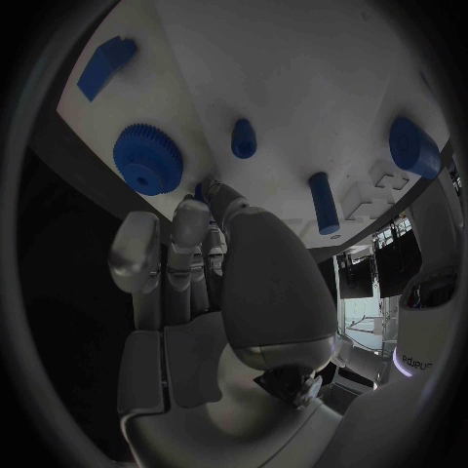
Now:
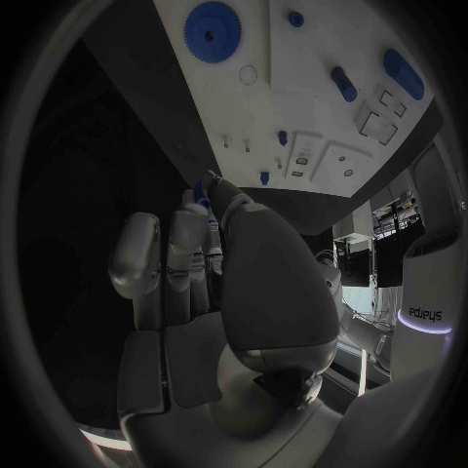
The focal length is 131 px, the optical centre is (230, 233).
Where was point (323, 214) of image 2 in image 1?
[314, 257]
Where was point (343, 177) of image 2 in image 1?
[330, 238]
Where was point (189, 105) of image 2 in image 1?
[155, 213]
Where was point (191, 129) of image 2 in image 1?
[164, 226]
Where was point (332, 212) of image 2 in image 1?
[324, 254]
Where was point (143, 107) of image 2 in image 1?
[115, 212]
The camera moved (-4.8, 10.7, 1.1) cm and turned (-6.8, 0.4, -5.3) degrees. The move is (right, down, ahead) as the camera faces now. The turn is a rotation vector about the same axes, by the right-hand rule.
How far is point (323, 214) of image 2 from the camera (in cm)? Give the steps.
Match in image 1: (314, 257)
Lens distortion: too large to triangulate
Depth ≈ 43.5 cm
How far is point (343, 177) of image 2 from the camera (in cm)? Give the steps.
Match in image 1: (330, 238)
Lens distortion: too large to triangulate
Depth ≈ 23.3 cm
